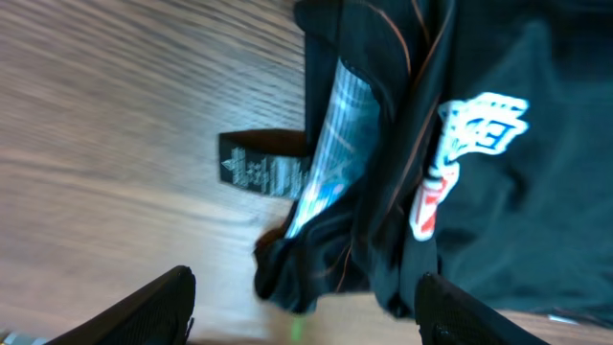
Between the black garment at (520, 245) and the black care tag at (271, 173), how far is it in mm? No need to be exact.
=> ~130 millimetres
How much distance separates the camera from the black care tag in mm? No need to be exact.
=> ~149 millimetres
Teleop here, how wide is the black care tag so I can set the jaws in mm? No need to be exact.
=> ~45 millimetres
